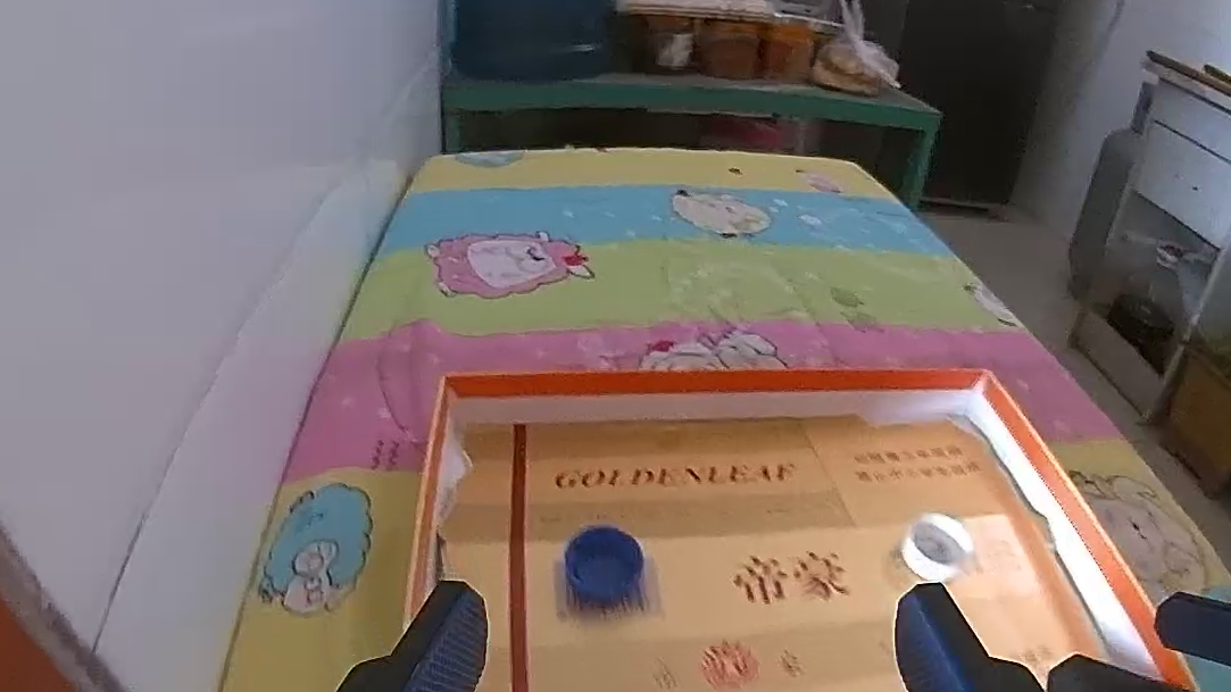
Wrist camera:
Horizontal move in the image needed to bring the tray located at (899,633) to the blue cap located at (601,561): left.
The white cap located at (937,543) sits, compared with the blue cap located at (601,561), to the right in the photo.
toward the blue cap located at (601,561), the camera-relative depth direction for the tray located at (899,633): farther
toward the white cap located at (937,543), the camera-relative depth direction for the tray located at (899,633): farther
